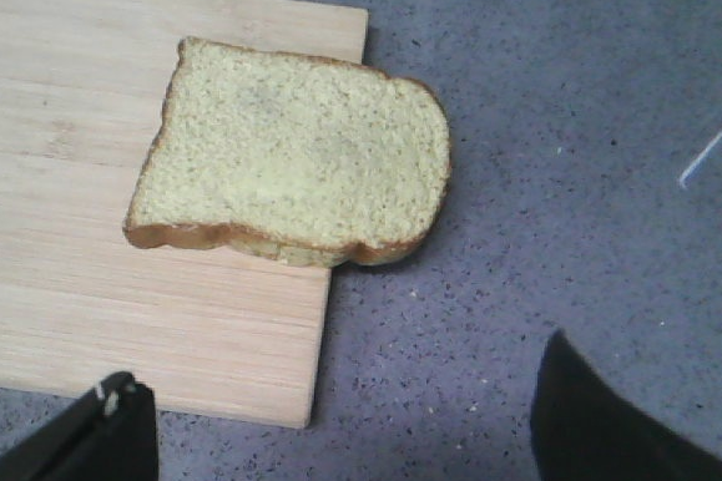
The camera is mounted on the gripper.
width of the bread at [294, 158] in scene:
13.8 cm.
